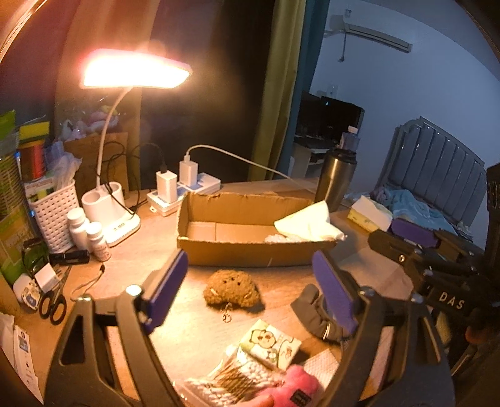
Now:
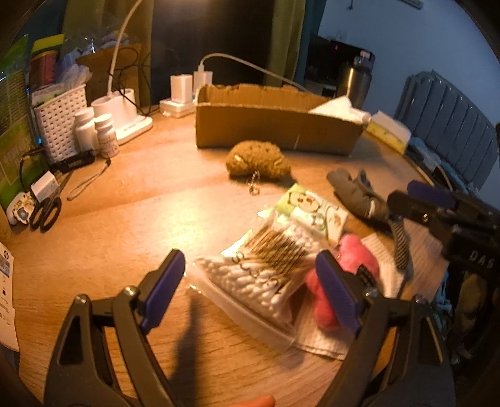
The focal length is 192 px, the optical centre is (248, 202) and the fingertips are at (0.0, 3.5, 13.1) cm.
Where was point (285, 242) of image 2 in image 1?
[242, 376]
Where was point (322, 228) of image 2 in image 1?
[274, 360]
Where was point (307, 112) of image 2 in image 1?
[280, 241]
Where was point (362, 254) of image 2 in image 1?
[301, 382]
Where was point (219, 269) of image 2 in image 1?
[197, 388]
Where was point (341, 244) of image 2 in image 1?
[287, 373]
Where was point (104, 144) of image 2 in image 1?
[97, 252]
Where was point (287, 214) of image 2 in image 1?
[247, 351]
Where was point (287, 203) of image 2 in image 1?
[248, 342]
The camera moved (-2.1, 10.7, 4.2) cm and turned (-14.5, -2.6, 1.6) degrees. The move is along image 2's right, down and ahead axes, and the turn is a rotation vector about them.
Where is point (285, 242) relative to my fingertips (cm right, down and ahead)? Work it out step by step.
In image 1: (242, 376)
Lens distortion: too large to triangulate
Depth ≈ 12.7 cm
Right of the camera = (x - centre x) · depth / focal length = (285 - 248) · 12.7 / 192 = 2.4 cm
Down from the camera = (y - centre y) · depth / focal length = (242 - 202) · 12.7 / 192 = 2.6 cm
From the fingertips = (right, down, depth) - fingertips = (2.4, 2.6, 12.7) - (0.0, 3.5, 13.1) = (2.4, -0.9, -0.4) cm
Would closing now pinch that exact spot? maybe
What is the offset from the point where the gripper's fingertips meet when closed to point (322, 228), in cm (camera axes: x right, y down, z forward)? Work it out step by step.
In image 1: (274, 360)
Lens distortion: too large to triangulate
Depth ≈ 15.1 cm
Right of the camera ≈ 6.2 cm
Down from the camera ≈ 2.2 cm
From the fingertips = (right, down, depth) - fingertips = (6.2, 2.2, 15.1) - (0.0, 3.5, 13.1) = (6.2, -1.3, 2.0) cm
Would closing now pinch that exact spot? no
